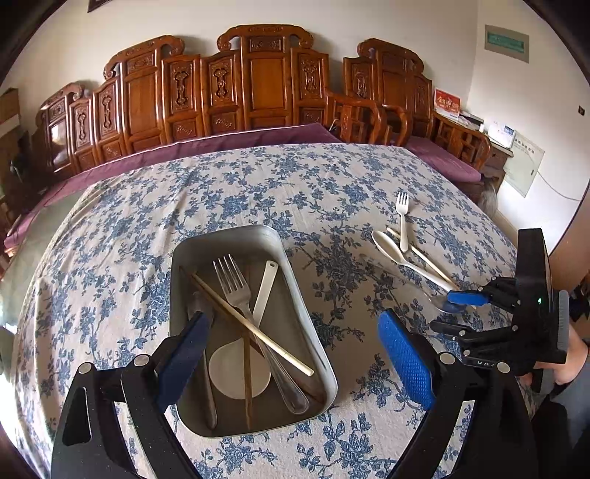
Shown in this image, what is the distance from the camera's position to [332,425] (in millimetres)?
161

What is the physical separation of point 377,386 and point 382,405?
22mm

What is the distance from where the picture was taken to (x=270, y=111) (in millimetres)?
1066

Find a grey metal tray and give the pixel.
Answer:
(284, 307)

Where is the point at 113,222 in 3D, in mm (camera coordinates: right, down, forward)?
(-370, -57, 350)

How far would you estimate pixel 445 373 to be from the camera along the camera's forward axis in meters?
0.060

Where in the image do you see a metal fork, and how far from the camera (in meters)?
(236, 283), 0.237 meters

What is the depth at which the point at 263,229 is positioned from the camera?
263 millimetres

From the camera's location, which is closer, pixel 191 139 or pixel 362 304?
pixel 362 304

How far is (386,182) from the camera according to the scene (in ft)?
1.558

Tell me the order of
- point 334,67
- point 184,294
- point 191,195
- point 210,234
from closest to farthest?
point 184,294, point 210,234, point 191,195, point 334,67

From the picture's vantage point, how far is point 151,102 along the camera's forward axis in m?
0.859

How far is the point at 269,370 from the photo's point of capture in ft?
0.601

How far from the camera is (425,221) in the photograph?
37.9 cm

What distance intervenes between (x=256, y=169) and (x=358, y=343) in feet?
1.374

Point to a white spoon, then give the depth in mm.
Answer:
(239, 364), 176 mm

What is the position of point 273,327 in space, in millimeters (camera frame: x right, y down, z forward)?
(-23, 82, 232)

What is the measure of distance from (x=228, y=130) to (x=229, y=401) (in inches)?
48.96

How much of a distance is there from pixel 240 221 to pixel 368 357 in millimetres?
271

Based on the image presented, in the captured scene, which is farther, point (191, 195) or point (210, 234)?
point (191, 195)
